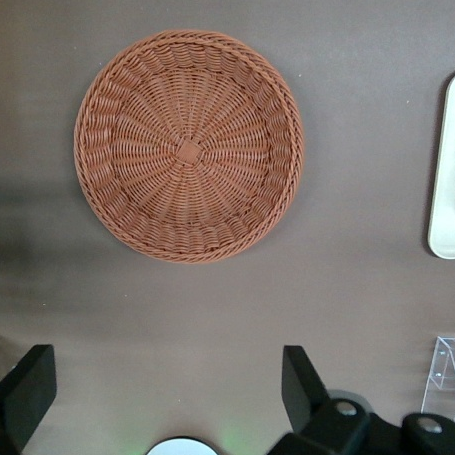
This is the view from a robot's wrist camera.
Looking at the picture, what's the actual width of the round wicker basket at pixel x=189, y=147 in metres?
0.290 m wide.
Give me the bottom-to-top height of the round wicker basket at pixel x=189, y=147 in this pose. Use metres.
It stands 0.058 m high.
